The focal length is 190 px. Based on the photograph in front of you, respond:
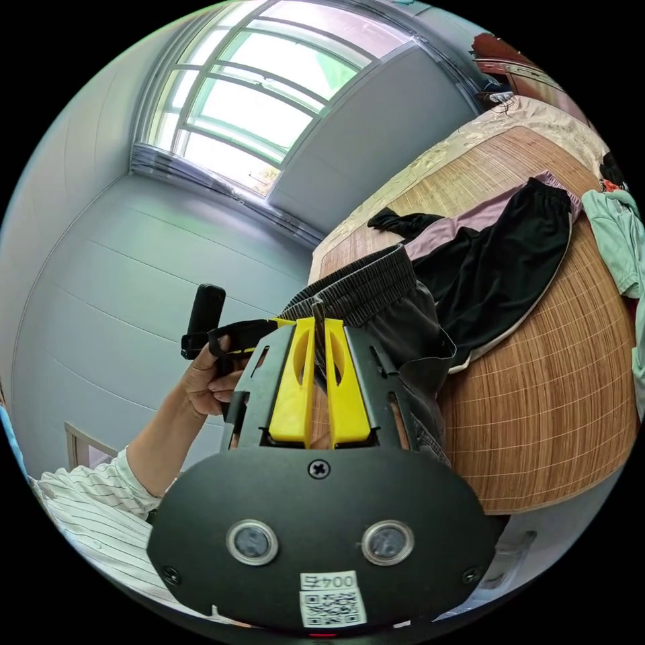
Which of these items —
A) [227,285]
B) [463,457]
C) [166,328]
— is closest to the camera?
[463,457]

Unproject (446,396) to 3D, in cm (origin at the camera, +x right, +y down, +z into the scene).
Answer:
(38.0, 20.7, 47.2)

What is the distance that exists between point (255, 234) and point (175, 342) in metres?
1.75

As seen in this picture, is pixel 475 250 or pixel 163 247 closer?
pixel 475 250

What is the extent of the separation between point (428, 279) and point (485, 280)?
0.23m

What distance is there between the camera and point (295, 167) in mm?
1741

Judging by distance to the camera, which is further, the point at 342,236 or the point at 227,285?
the point at 227,285

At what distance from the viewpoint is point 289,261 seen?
8.422 feet

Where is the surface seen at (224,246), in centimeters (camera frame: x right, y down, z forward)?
(-118.3, -99.1, 202.8)

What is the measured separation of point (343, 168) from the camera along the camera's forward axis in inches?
65.58

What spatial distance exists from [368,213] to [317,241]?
54.70 inches

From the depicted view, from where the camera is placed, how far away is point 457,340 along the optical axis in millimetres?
494

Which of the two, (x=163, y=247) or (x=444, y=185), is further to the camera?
(x=163, y=247)

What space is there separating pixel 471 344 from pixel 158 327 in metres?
2.18

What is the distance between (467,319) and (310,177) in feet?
7.53

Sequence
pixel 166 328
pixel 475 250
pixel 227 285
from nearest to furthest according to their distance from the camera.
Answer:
pixel 475 250, pixel 166 328, pixel 227 285

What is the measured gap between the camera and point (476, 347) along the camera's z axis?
43.7 centimetres

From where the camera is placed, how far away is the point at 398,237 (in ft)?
2.95

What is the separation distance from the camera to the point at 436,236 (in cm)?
64.5

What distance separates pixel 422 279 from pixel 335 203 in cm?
199.8

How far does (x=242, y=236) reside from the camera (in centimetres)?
221.8

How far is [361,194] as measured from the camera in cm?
190.5

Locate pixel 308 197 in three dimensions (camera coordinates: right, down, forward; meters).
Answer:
(-0.160, -1.660, 2.072)
